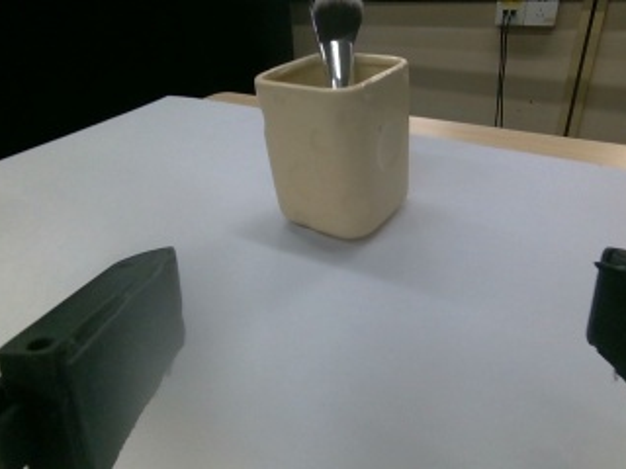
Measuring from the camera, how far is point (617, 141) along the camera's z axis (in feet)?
4.066

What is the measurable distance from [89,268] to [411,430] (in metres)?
0.251

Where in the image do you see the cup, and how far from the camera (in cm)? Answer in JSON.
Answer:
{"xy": [339, 141], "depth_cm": 25.0}

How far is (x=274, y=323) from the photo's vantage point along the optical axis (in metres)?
0.246

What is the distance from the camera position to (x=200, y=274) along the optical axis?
293 mm

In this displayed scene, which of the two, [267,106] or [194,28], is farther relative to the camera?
[194,28]

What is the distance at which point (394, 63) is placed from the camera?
28.1 cm

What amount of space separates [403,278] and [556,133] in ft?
4.403

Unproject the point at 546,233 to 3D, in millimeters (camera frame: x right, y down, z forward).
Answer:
(159, -1, 277)

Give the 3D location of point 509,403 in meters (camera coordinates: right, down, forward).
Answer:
(0.088, 0.076, 0.184)

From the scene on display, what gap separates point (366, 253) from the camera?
287 millimetres

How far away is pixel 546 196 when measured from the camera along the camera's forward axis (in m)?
0.314

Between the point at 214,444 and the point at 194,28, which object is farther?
the point at 194,28

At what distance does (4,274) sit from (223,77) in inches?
37.80

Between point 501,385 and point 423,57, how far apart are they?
1466mm

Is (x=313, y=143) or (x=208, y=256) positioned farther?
(x=208, y=256)

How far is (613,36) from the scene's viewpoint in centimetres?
111.8

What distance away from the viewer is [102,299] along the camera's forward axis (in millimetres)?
71
